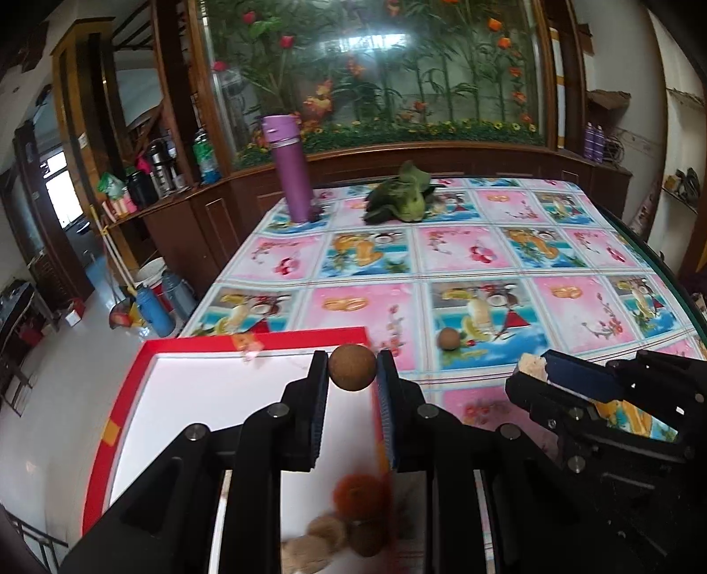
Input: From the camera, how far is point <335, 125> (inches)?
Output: The depth is 47.1 inches.
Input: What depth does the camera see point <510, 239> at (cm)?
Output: 38.4 centimetres, roughly.
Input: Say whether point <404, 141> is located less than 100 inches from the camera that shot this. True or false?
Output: True
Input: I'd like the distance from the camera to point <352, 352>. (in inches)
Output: I'd say 4.3 inches.
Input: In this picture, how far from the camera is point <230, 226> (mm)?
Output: Its depth is about 1409 millimetres.
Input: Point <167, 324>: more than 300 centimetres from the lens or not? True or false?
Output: False
